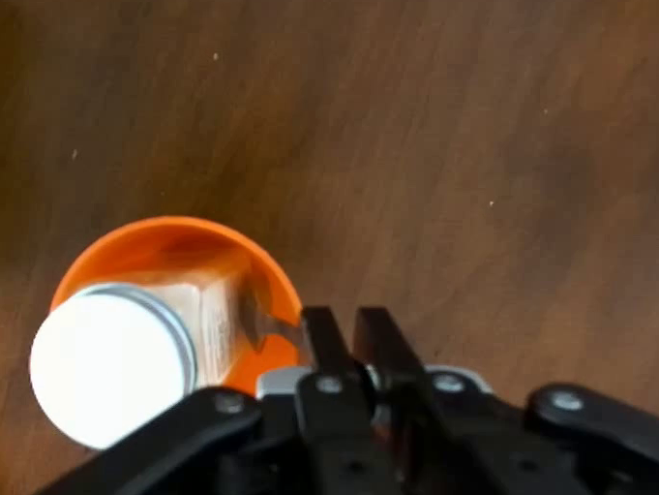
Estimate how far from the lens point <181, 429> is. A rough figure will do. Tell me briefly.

Depth: 4 inches.

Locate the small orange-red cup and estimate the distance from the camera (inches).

<147, 241>, 9 inches

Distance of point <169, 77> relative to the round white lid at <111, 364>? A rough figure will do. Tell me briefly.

approx 5 inches

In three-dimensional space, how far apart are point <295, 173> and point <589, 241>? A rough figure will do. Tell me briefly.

Roughly 5 inches in a straight line.

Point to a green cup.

I don't see a green cup.

